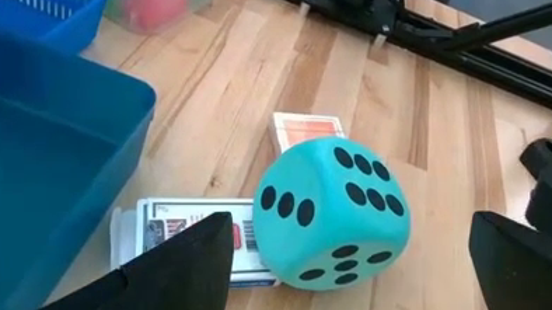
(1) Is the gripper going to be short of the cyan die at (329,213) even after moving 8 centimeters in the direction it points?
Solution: yes
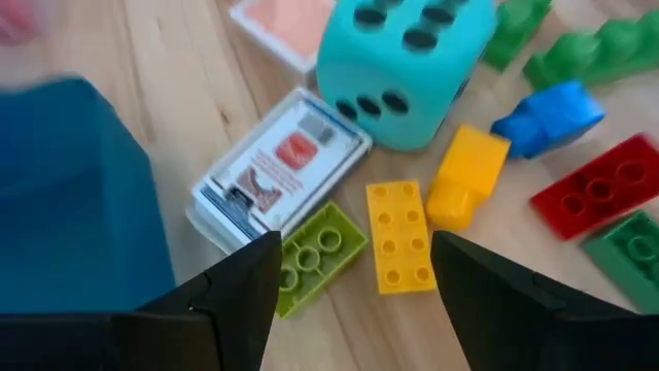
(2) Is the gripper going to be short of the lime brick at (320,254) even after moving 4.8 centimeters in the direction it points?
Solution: yes
